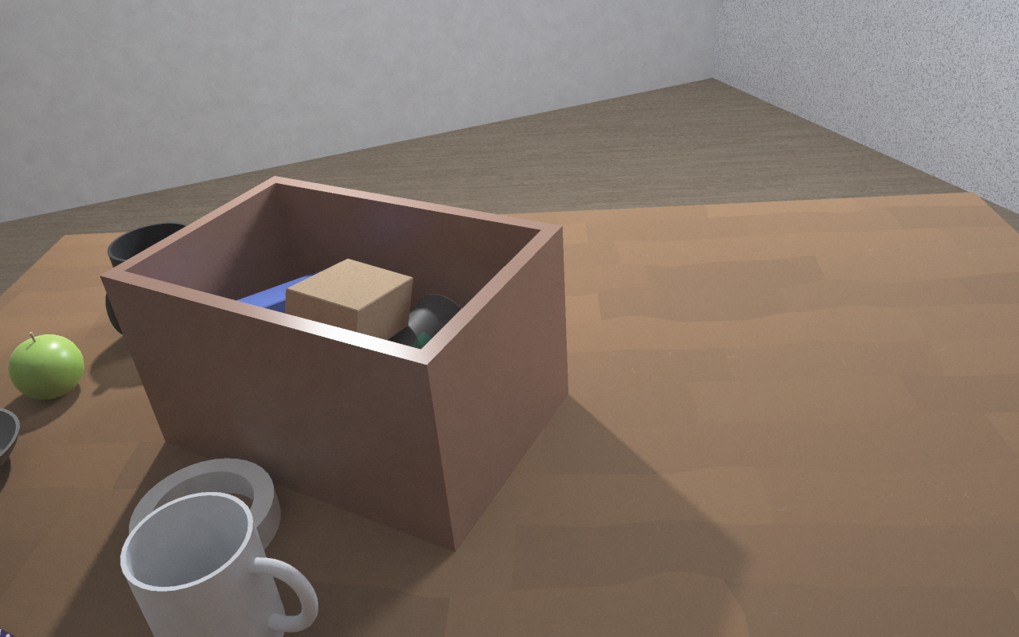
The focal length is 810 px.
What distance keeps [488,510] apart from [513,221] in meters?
0.229

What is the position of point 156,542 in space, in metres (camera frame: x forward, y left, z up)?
(0.523, 0.227, -0.144)

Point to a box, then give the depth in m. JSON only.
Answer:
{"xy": [354, 298], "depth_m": 0.596}

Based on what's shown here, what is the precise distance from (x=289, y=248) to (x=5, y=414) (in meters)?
0.289

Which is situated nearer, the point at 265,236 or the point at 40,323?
the point at 265,236

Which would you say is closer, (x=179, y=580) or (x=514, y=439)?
(x=179, y=580)

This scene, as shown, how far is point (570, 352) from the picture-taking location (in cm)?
79.2

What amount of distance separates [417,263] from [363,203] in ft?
0.233

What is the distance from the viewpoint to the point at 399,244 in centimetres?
72.3

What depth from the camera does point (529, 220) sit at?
65.6 cm

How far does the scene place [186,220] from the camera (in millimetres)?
3324

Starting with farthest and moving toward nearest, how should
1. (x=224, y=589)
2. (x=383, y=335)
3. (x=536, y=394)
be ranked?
(x=536, y=394), (x=383, y=335), (x=224, y=589)

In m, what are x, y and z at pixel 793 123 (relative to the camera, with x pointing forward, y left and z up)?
(3.779, -1.317, 0.907)

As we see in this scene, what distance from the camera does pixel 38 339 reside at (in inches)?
30.17

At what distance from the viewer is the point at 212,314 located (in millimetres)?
583

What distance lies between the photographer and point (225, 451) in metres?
0.678

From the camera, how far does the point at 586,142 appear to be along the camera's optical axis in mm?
3745

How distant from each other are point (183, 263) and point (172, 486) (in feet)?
0.600
